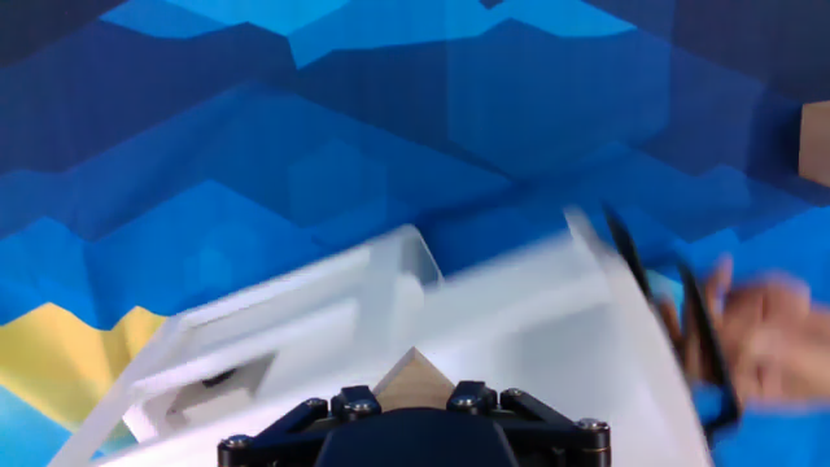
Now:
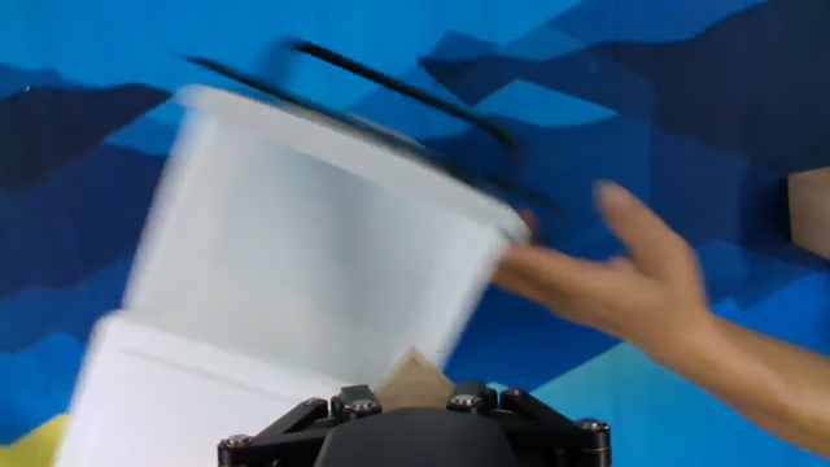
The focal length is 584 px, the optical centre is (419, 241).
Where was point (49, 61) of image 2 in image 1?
out of view
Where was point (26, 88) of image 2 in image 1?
out of view
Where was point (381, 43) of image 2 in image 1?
out of view
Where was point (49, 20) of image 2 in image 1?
out of view
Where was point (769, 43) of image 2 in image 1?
out of view
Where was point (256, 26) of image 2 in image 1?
out of view
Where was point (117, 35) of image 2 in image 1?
out of view
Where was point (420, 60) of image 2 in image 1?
out of view
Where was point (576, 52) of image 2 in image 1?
out of view
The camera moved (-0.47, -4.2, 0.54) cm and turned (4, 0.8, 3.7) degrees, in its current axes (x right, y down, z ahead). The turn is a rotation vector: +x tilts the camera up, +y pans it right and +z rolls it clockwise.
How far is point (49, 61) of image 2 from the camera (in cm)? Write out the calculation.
In image 1: out of view, so can't triangulate
Depth ~ 42.7 cm
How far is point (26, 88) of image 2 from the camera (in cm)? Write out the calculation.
In image 1: out of view, so can't triangulate
Depth ~ 43.2 cm
